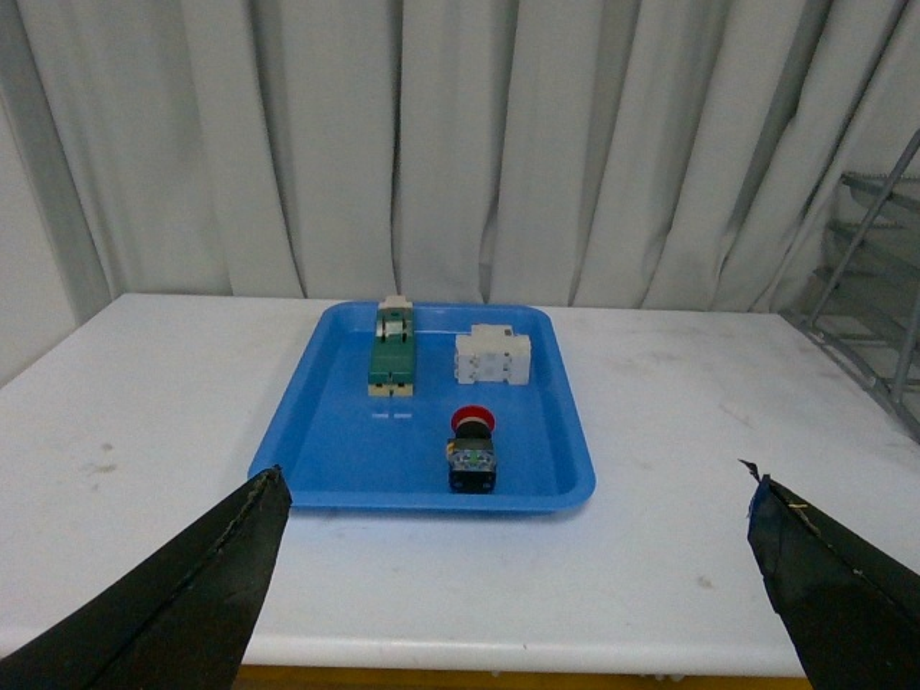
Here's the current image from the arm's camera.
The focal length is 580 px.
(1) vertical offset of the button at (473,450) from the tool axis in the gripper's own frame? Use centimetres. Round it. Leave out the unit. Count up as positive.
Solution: -22
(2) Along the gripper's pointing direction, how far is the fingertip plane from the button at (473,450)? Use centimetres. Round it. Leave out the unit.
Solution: 28
